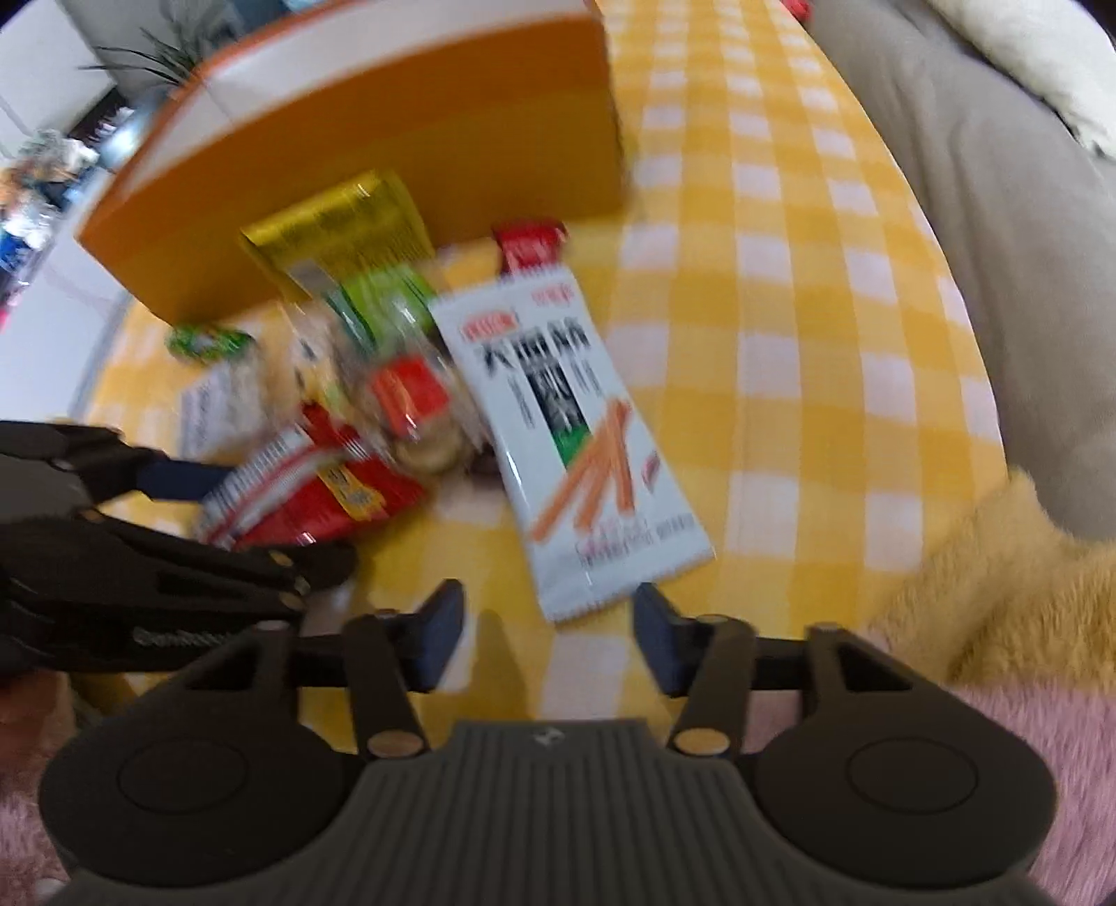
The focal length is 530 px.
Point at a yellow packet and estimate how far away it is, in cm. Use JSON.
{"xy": [362, 224], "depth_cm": 21.1}
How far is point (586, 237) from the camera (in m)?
0.242
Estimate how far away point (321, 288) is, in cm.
24.4
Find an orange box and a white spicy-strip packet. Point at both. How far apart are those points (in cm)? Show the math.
Orange box: pixel (486, 102), depth ≈ 17.6 cm
White spicy-strip packet: pixel (606, 520), depth ≈ 17.5 cm
Offset across the image ≈ 17.5 cm
Depth offset = 17.6 − 17.5 = 0.1 cm
Straight-line distance = √(offset across the image² + depth offset²) = √(17.5² + 0.1²) = 17.5 cm
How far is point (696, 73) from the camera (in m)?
0.290
